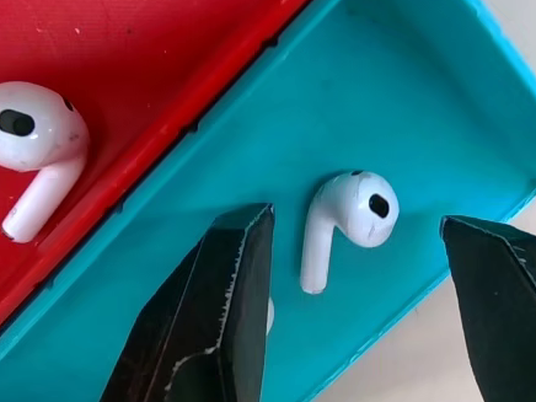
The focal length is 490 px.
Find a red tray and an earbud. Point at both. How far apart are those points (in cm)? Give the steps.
Red tray: pixel (132, 7), depth ≈ 9.4 cm
Earbud: pixel (26, 129), depth ≈ 8.3 cm
Gap in the image plane ≈ 2.9 cm
Depth gap = 9.4 − 8.3 = 1.1 cm
Distance = √(gap in the image plane² + depth gap²) = √(2.9² + 1.1²) = 3.1 cm
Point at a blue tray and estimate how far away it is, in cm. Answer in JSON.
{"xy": [397, 80], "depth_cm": 10.2}
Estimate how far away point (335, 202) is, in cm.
10.1
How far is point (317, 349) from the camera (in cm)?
12.0
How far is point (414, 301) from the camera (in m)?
0.120
